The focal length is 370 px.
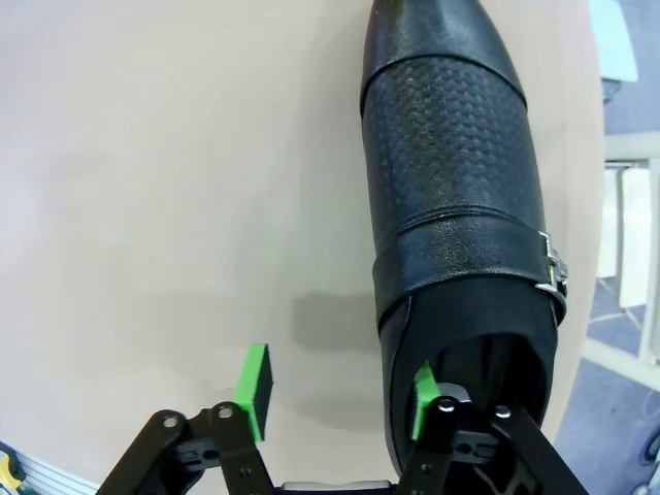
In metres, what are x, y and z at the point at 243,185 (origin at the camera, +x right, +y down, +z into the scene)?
(-0.048, -0.039, 0.202)

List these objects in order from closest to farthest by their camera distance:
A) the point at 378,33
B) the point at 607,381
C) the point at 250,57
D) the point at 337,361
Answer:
the point at 378,33 → the point at 250,57 → the point at 337,361 → the point at 607,381

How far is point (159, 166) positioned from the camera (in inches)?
8.02

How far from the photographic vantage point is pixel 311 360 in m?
0.219

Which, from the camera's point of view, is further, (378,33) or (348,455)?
(348,455)

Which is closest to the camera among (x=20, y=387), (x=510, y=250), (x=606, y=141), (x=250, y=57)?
(x=510, y=250)

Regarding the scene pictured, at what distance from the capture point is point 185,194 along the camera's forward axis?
0.675 feet

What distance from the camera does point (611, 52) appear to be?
535 mm

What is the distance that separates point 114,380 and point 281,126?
0.711 feet

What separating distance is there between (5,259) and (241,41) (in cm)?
26.0

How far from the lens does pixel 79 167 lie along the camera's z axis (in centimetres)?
20.8

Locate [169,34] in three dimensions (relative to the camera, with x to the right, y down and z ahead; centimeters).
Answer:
(-9.8, -13.5, 18.7)

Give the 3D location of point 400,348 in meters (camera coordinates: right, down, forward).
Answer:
(0.023, 0.030, 0.117)

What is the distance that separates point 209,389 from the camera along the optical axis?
0.230 meters

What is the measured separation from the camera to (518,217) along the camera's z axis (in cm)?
12.3

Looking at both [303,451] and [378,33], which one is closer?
[378,33]

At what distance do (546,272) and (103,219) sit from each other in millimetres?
246

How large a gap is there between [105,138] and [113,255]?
0.077m

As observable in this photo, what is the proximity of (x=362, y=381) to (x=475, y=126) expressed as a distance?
0.158m

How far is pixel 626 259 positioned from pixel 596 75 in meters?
0.670

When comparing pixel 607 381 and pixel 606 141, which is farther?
pixel 607 381

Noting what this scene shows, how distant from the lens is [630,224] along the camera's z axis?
0.610 metres

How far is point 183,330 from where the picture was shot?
22.3cm
